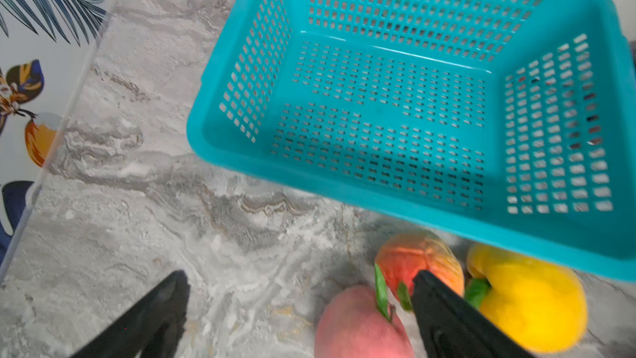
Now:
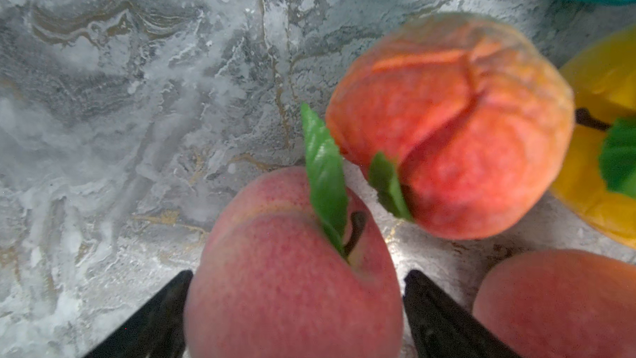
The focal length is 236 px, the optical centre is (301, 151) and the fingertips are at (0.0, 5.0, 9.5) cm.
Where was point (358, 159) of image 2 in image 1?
[392, 284]
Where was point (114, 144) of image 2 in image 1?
[266, 264]
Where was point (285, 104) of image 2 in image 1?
[351, 252]
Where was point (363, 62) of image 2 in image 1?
[391, 245]
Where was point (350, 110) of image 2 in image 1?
[388, 264]
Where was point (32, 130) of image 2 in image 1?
[226, 252]
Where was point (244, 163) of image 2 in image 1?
[330, 282]
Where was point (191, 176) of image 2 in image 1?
[302, 286]
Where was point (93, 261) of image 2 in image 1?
[239, 335]
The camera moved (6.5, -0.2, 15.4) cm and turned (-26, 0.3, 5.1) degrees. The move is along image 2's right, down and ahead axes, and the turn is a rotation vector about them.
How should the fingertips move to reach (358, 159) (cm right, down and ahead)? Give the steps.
Match in image 1: (392, 284)
Lens distortion: small, but non-square pixels can throw off triangulation
Estimated depth ≈ 7.9 cm
Right of the camera = (x - centre x) × depth / focal length = (358 - 301) × 7.9 / 236 = 1.9 cm
Down from the camera = (y - centre y) × depth / focal length = (159 - 151) × 7.9 / 236 = 0.3 cm
From the fingertips = (right, down, depth) - fingertips = (1.9, 0.3, 7.9) - (0.0, 5.0, 9.5) = (1.9, -4.7, -1.6) cm
Would closing now pinch that exact spot? no
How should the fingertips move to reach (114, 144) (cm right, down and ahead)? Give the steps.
Match in image 1: (266, 264)
Lens distortion: small
Without the rotation = (266, 264) rotated by (26, -0.3, -5.1) degrees = (273, 152)
Disparity in x = 273 - 114 = 159 px
Pixels from centre = 273 - 301 = -28 px
Depth = (focal length × move right - pixels from centre × move ahead) / disparity = (236 × 6.5 - (-28) × 15.4) / 159 = (1534 - (-431.2)) / 159 = 1965.2 / 159 = 12.4 cm
Right of the camera = (x - centre x) × depth / focal length = (114 - 301) × 12.4 / 236 = -9.8 cm
Down from the camera = (y - centre y) × depth / focal length = (144 - 151) × 12.4 / 236 = -0.4 cm
From the fingertips = (right, down, depth) - fingertips = (-9.8, -0.4, 12.4) - (0.0, 5.0, 9.5) = (-9.8, -5.4, 2.9) cm
Would closing now pinch that exact spot? no
